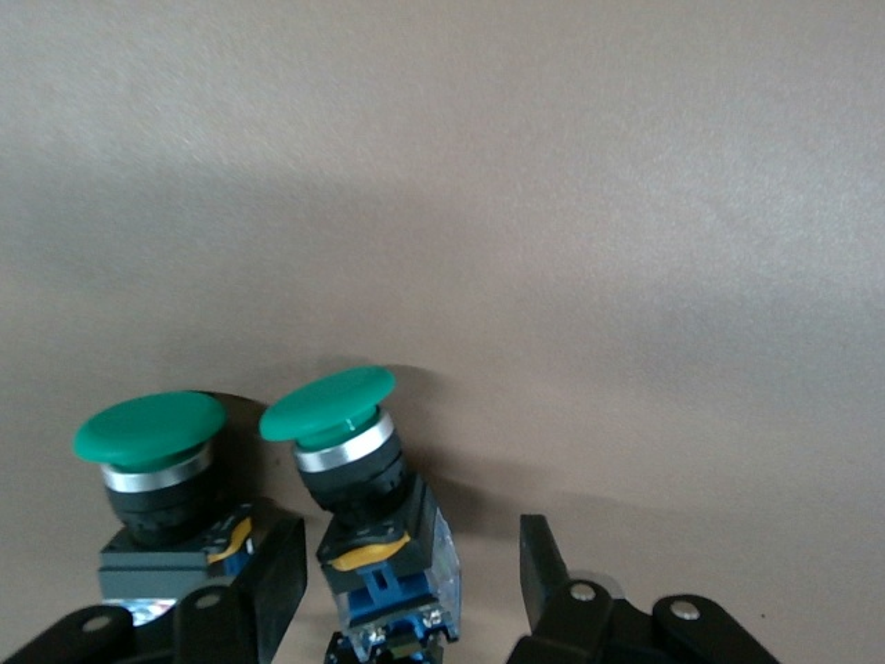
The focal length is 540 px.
1. The green-capped button at (333, 408): how long?
3.7 centimetres
2. What's the camera depth reading for the green-capped button at (333, 408)?
14.0 centimetres
